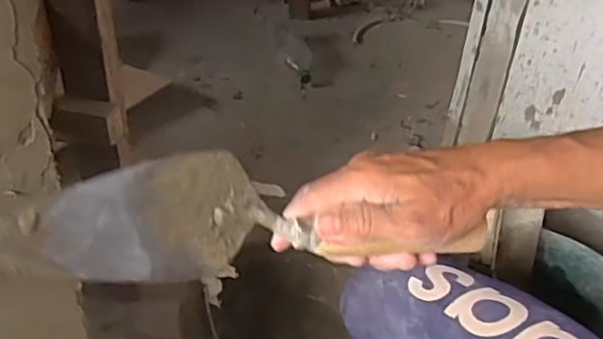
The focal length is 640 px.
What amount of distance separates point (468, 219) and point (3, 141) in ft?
0.851

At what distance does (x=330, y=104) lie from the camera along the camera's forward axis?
1438 millimetres

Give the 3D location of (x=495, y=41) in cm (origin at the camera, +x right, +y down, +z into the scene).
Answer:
(33.7, -22.3, 110.4)

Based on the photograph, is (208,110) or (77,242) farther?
(208,110)

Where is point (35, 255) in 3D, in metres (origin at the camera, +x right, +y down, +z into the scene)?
(-0.150, 0.048, 0.358)

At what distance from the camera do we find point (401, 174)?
0.382 metres

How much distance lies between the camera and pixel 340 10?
1.920 m

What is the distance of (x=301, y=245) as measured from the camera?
396mm

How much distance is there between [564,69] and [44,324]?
0.873 metres

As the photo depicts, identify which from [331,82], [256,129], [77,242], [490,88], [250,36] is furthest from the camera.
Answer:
[250,36]

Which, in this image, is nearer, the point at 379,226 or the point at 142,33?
the point at 379,226

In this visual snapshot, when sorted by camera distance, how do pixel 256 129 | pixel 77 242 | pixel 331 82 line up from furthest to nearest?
pixel 331 82 → pixel 256 129 → pixel 77 242

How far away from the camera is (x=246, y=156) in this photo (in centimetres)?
128.7

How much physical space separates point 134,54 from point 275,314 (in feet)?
2.825

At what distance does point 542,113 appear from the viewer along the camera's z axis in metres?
1.056

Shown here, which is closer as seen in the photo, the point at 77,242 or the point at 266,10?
the point at 77,242

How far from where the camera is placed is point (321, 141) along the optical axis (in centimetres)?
133.7

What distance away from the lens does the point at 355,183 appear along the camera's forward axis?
15.28 inches

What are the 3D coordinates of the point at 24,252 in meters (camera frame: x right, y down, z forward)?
(-0.154, 0.046, 0.355)

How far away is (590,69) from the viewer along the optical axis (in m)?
0.961

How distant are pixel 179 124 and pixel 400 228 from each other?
1048 millimetres

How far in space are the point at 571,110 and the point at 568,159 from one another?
0.683 meters

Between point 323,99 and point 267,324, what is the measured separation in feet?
2.527
